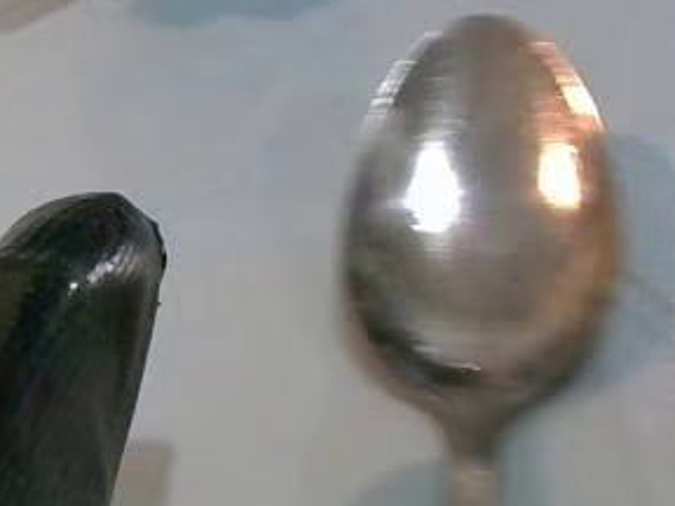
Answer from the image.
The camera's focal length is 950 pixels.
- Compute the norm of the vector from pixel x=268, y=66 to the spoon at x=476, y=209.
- 3.3 inches or so.
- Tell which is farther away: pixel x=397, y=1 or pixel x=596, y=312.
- The farther one is pixel x=397, y=1.
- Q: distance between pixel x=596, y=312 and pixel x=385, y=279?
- Around 1.1 inches, point to point.
